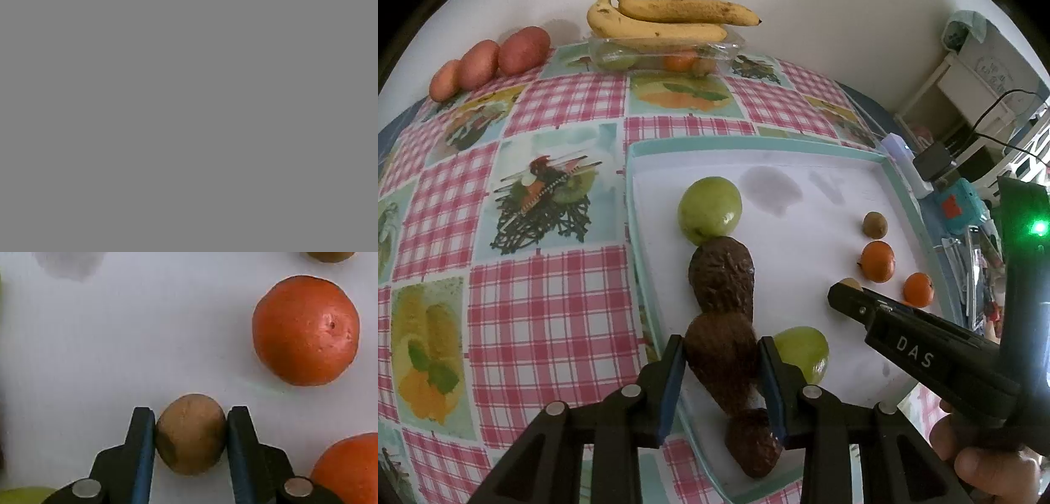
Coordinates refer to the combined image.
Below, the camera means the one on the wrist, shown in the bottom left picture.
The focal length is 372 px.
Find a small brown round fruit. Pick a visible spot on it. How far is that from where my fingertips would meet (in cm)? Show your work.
Where the fingertips would meet: at (190, 425), depth ~ 12.9 cm
Small brown round fruit: at (190, 442), depth ~ 11.1 cm
Forward = object depth - fingertip depth = 11.1 - 12.9 = -1.8 cm
Right of the fingertips ~ 0.0 cm
Down from the fingertips ~ 0.0 cm
Total distance = sqrt(forward**2 + right**2 + down**2) = sqrt((-1.8)**2 + 0.0**2 + 0.0**2) = 1.8 cm
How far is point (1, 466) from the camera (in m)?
0.136
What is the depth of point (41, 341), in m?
0.157
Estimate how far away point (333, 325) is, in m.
0.105
